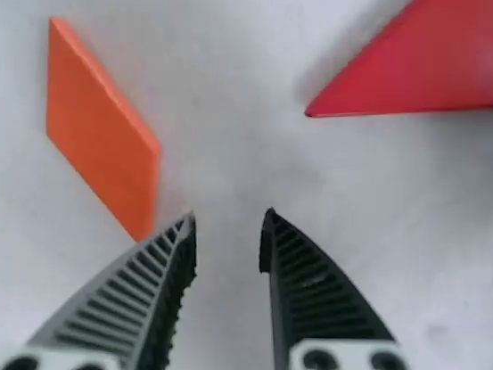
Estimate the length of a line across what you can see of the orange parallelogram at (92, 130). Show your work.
Physical span ≈ 2.8 cm
Edge pixels: (63, 153), (129, 103)
Apparent span = √((129 − 63)² + (153 − 103)²) = 83 px
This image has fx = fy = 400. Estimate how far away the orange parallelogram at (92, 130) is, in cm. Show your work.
Depth = focal length × physical span ÷ apparent span = 400 × 2.8 ÷ 83 = 13.5 cm
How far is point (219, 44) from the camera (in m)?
0.121
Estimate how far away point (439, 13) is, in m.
0.114
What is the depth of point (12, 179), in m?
0.139
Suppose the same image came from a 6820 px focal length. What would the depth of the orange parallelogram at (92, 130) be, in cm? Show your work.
Depth = focal length × physical span ÷ apparent span = 6820 × 2.8 ÷ 83 = 230.1 cm
